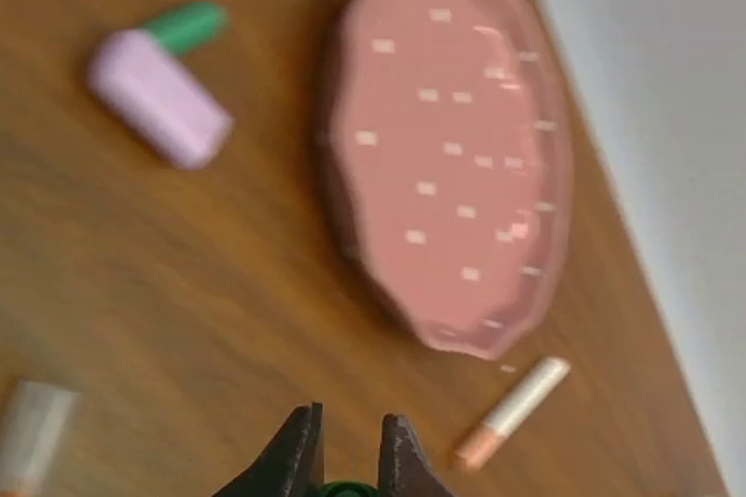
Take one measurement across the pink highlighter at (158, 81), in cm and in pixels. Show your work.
True size ≈ 4.1 cm
Endpoints: (155, 22), (164, 156)
Size in pixels = √((164 − 155)² + (156 − 22)²) = 134 px
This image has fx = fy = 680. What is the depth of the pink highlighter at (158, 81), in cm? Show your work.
Depth = focal length × true size / size in pixels = 680 × 4.1 / 134 = 20.8 cm
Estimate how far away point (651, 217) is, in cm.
56.9
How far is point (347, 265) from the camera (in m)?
0.291
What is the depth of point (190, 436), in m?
0.231
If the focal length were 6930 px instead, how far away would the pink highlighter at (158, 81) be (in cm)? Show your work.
Depth = focal length × true size / size in pixels = 6930 × 4.1 / 134 = 212.0 cm
